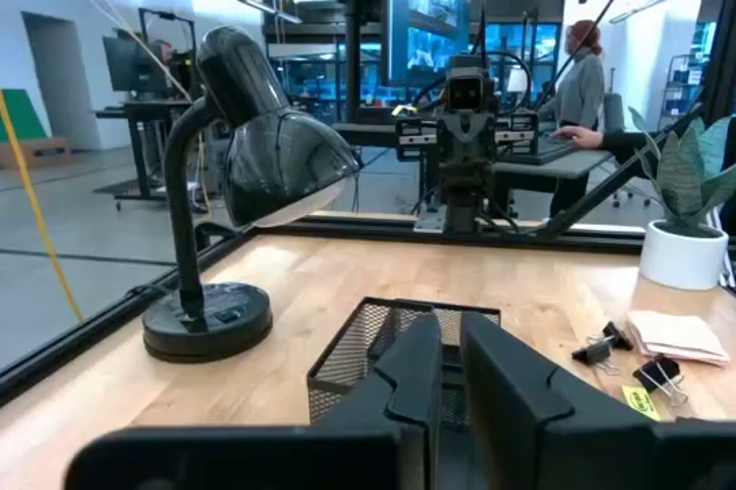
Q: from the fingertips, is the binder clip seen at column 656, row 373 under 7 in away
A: no
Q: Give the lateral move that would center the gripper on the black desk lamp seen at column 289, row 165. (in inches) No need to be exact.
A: 4 in to the left
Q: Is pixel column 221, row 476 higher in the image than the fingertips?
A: no
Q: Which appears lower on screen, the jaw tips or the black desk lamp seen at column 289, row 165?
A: the jaw tips
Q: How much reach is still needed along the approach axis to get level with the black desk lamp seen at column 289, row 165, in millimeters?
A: 250 mm
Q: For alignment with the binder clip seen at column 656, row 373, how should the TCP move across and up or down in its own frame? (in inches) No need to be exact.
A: 8 in to the right; 7 in down
